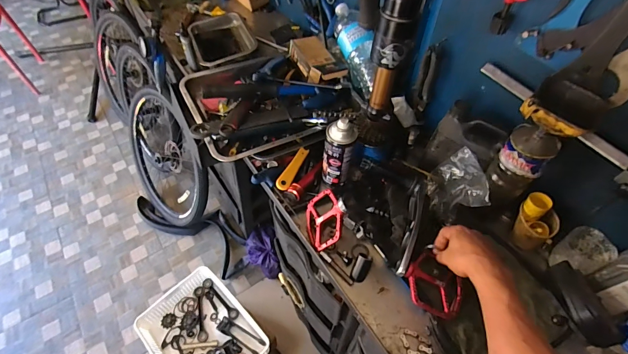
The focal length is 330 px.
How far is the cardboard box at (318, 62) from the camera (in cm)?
84.5
